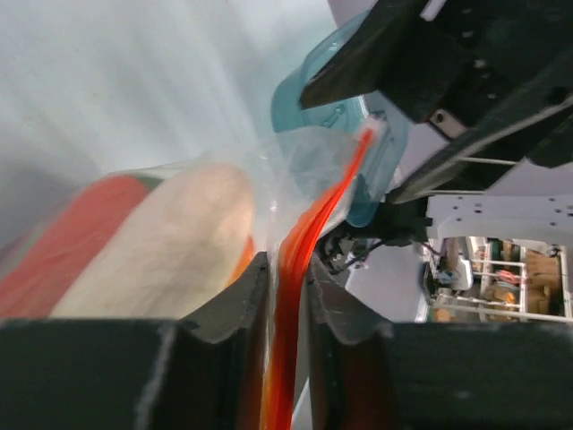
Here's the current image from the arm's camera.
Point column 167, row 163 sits 33.9 cm from the camera.
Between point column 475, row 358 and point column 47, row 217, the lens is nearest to point column 475, row 358.
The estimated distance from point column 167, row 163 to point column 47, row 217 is 11.6 cm.
